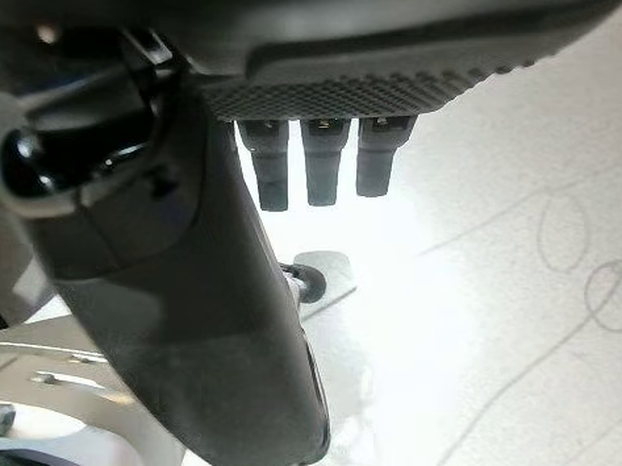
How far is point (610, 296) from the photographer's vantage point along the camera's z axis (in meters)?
0.644

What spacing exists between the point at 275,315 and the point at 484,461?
70.9 centimetres

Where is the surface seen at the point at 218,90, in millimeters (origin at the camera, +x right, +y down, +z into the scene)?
(-15, -22, 65)

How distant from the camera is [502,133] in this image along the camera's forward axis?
69.5cm

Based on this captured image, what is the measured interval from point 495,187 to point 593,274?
20.1 cm

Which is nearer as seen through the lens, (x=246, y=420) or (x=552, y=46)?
(x=552, y=46)

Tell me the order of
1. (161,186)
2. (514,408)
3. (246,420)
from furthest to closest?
(514,408), (246,420), (161,186)

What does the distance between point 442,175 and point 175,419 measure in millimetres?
674

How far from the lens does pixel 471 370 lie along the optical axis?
641mm

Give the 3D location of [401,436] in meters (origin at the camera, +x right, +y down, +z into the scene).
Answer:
(0.149, 0.335, 0.635)

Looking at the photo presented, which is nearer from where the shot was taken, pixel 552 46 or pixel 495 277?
pixel 552 46

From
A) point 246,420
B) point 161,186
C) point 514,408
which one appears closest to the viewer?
point 161,186

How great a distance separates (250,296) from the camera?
68 mm

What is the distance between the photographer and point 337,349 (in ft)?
2.180

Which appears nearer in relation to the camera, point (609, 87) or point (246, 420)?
point (246, 420)

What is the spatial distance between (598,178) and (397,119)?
2.301 ft

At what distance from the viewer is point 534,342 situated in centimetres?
64.1

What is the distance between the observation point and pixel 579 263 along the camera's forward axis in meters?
0.653

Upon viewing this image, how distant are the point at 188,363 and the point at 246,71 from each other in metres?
0.048

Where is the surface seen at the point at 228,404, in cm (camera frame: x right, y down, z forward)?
(-1.7, 3.4, 7.6)

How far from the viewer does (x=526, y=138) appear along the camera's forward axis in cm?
69.0

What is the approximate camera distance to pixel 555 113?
69.4cm

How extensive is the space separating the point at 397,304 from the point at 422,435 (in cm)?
21.6
